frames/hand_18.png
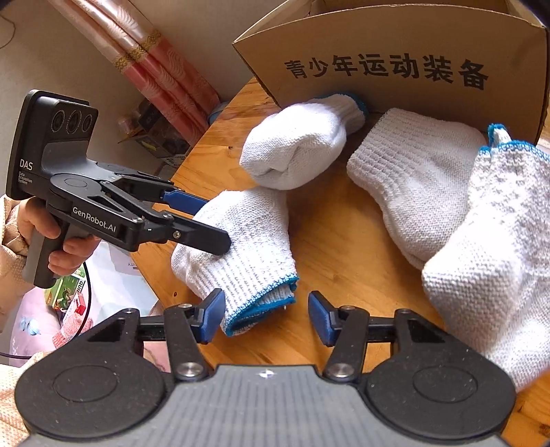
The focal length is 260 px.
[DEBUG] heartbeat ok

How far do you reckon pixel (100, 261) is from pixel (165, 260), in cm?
60.7 cm
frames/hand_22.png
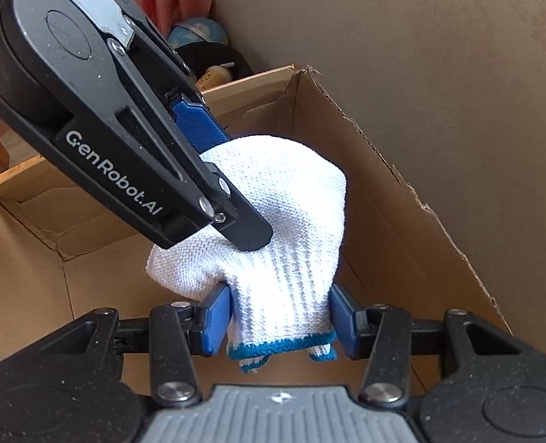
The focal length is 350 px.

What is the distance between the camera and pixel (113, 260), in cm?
25.8 cm
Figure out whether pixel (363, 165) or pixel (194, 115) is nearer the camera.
Pixel (194, 115)
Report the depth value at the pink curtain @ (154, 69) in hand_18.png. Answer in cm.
81.5 cm
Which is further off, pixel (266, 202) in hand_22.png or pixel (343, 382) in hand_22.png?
Pixel (343, 382) in hand_22.png
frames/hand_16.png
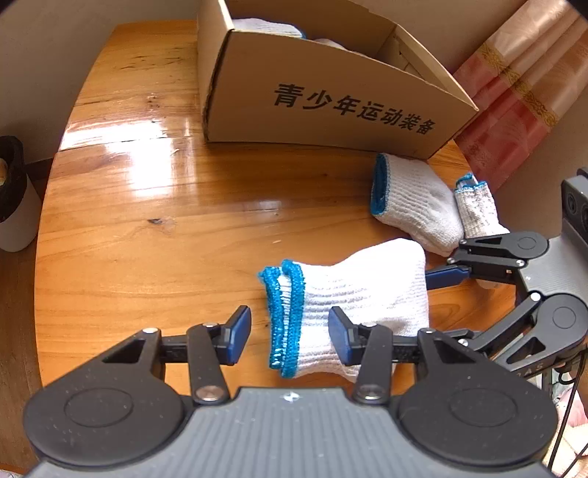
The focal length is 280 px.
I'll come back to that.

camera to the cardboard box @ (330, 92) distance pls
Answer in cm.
19.6 cm
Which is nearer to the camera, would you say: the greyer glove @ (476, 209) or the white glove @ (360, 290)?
The white glove
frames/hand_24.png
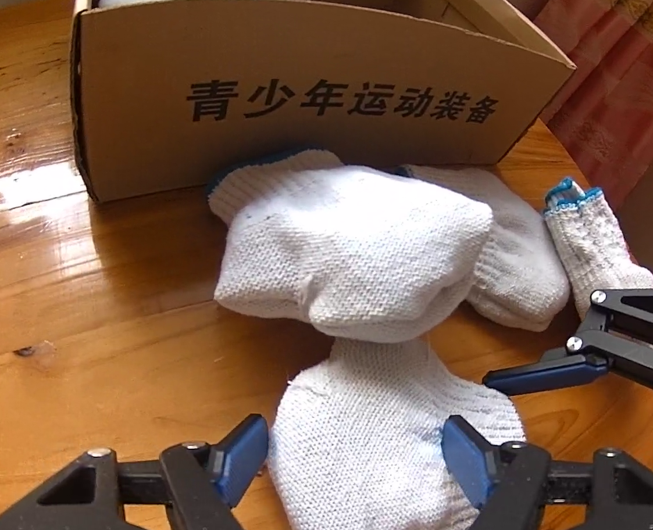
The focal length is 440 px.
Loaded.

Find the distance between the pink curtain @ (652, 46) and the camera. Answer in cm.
67.3 cm
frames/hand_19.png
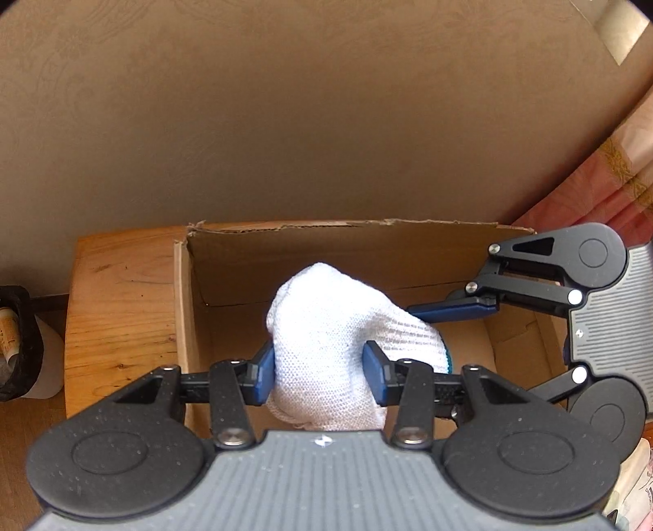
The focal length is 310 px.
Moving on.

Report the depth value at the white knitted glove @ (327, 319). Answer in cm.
14.9 cm
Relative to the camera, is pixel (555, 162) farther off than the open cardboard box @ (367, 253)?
Yes
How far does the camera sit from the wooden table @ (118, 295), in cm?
22.5 cm
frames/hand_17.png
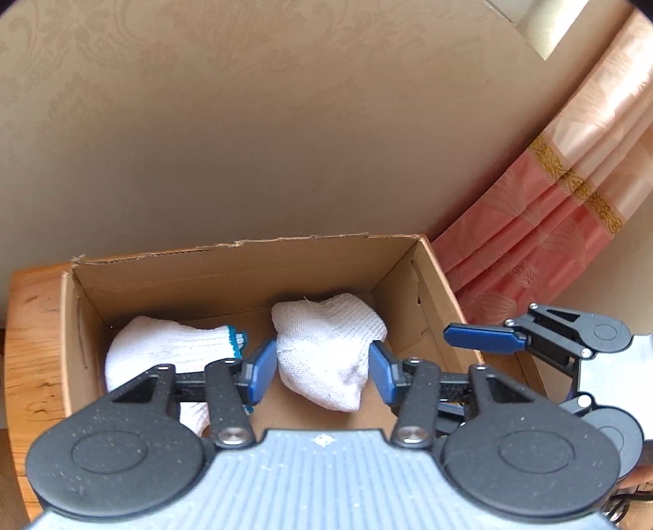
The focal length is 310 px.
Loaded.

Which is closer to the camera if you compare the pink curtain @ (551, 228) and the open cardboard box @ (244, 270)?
The open cardboard box
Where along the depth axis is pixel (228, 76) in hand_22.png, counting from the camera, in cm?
83.3 cm
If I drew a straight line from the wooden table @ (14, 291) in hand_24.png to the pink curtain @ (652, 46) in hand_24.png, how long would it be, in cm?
112.6 cm
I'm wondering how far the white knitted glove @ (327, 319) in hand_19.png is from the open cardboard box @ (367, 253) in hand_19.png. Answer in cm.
8.5 cm
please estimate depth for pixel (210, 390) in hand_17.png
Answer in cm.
7.7 cm
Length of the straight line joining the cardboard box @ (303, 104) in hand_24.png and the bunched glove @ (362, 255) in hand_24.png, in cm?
10.1 cm
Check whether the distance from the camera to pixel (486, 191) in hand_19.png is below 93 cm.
Yes
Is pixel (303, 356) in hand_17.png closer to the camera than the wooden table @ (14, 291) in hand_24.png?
No
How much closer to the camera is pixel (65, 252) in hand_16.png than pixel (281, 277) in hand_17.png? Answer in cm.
11.2 cm
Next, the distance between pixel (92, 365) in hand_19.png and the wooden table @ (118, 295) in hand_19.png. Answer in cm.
6.7 cm
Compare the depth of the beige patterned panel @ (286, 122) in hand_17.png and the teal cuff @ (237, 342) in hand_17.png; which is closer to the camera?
The teal cuff
